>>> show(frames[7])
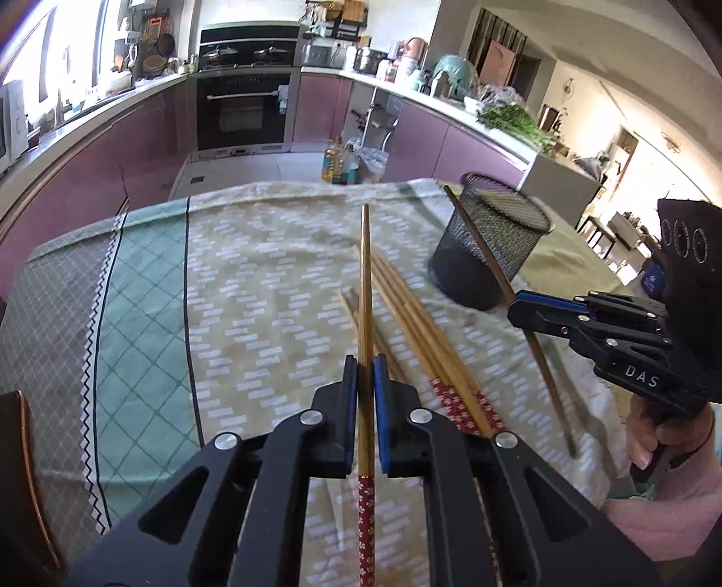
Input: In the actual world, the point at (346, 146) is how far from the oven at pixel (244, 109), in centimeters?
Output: Around 96.4 centimeters, point to point.
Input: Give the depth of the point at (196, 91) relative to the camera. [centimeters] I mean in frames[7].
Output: Approximately 139.6 centimeters.
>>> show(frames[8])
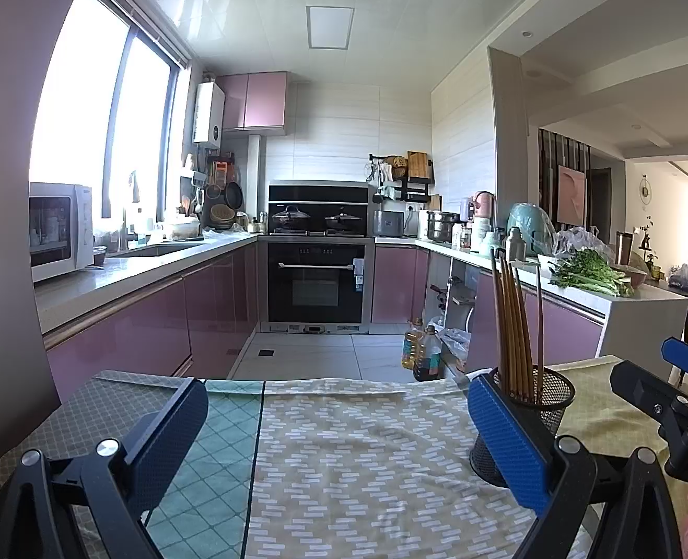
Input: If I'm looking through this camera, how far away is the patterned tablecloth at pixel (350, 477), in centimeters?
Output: That's 25.8 centimeters.
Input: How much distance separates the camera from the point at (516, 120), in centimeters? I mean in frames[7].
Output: That's 71.0 centimeters.
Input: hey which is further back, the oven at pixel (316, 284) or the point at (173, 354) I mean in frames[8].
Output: That would be the oven at pixel (316, 284).
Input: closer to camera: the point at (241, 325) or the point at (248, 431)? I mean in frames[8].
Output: The point at (248, 431) sits closer.
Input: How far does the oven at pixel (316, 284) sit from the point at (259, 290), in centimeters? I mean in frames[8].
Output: They're about 45.9 centimeters apart.
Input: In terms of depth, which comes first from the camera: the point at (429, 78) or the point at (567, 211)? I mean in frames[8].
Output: The point at (429, 78) is the nearer one.
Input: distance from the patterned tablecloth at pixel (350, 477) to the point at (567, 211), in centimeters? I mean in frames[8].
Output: About 404.4 centimeters apart.
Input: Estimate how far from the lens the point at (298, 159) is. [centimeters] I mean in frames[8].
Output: Approximately 283.1 centimeters.
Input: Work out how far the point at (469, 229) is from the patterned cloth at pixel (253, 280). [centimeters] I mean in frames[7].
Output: About 17.6 centimeters apart.
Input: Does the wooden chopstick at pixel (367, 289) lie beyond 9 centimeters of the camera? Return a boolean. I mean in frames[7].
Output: true
